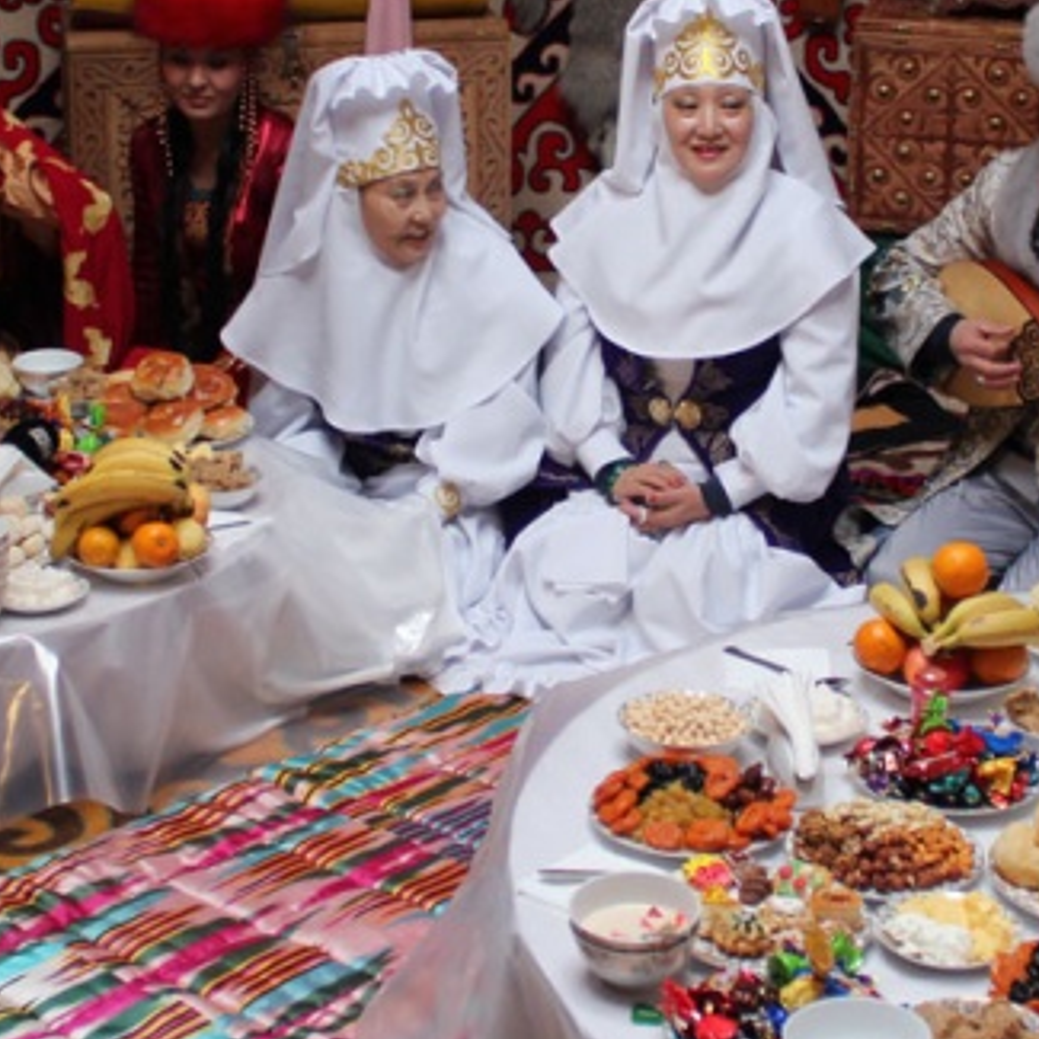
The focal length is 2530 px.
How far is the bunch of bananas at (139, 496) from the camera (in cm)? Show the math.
Opposite edges: (51, 504), (208, 504)
True size ≈ 30.6 cm
Size in pixels = 208 − 51 = 157 px
Depth = focal length × true size / size in pixels = 2530 × 30.6 / 157 = 493.1 cm
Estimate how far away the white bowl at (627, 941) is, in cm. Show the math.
Opposite edges: (568, 916), (702, 916)
True size ≈ 16.1 cm
Size in pixels = 702 − 568 = 134 px
Depth = focal length × true size / size in pixels = 2530 × 16.1 / 134 = 304.0 cm
